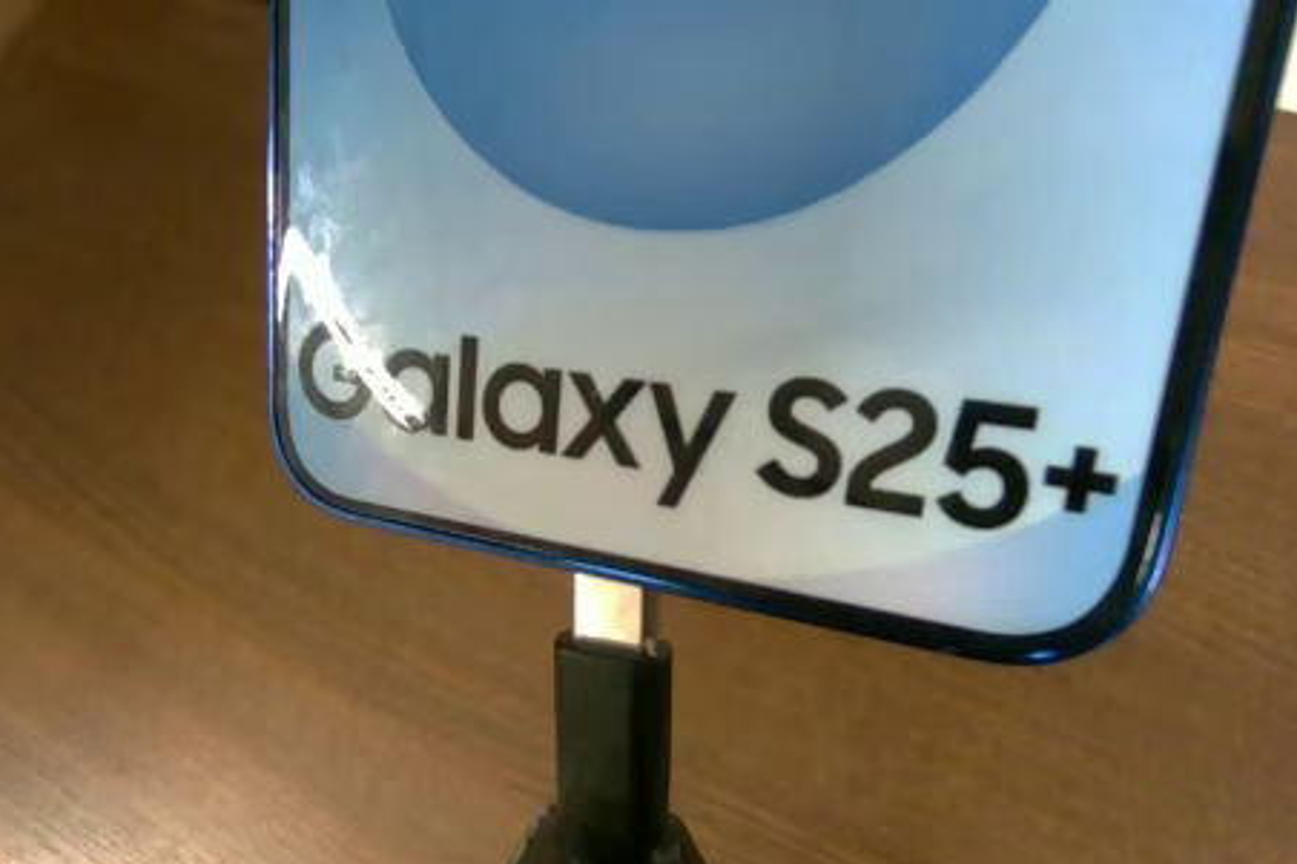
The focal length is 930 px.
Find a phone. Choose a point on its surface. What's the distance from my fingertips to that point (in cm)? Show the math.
Where the fingertips would meet: at (623, 856), depth ≈ 9.5 cm
Phone: at (753, 271), depth ≈ 6.6 cm
Forward = object depth - fingertip depth = 6.6 - 9.5 = -2.9 cm
Right of the fingertips ≈ 0.9 cm
Down from the fingertips ≈ -5.2 cm
Distance = sqrt(forward^2 + right^2 + down^2) = sqrt((-2.9)^2 + 0.9^2 + (-5.2)^2) = 6.0 cm
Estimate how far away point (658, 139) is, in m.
0.067
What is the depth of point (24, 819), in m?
0.464
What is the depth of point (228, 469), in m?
0.505
